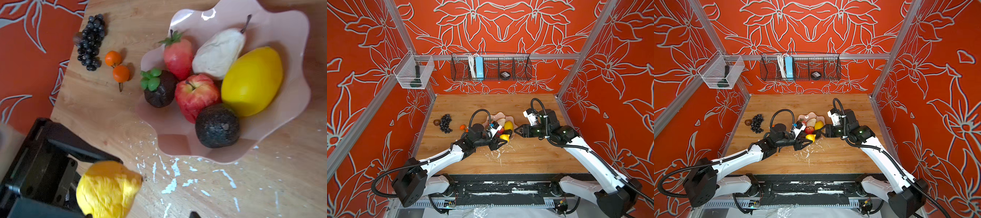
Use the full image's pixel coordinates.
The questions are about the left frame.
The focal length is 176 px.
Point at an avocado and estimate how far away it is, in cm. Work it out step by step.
Pixel: (217, 127)
Edges: (195, 129), (239, 122)
Size in the image = sqrt((239 - 195)**2 + (129 - 122)**2) = 45 px
True size ~ 5.3 cm
Depth = focal length * true size / size in the image = 176 * 5.3 / 45 = 20.7 cm
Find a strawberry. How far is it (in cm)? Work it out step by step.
Pixel: (178, 56)
Edges: (164, 58), (192, 50)
Size in the image = sqrt((192 - 164)**2 + (58 - 50)**2) = 29 px
True size ~ 4.8 cm
Depth = focal length * true size / size in the image = 176 * 4.8 / 29 = 29.1 cm
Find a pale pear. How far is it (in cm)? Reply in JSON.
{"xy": [217, 50], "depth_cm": 25.3}
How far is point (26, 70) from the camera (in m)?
0.641
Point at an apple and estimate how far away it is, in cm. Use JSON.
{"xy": [195, 97], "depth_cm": 25.9}
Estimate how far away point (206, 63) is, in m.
0.267
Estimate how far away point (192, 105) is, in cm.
26.3
